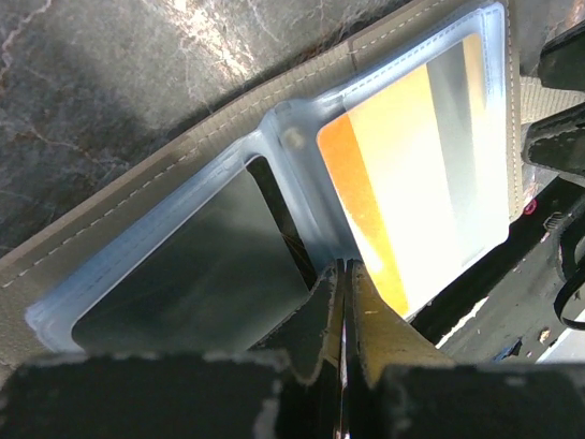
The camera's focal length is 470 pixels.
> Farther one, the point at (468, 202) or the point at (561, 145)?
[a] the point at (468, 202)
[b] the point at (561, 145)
a
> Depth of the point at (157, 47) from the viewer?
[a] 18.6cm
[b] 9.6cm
b
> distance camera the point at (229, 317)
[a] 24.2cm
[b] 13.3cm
b
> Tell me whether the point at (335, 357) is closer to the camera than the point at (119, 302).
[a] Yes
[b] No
a
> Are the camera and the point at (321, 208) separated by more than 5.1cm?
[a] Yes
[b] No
a
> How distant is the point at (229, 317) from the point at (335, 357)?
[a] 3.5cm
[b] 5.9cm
b
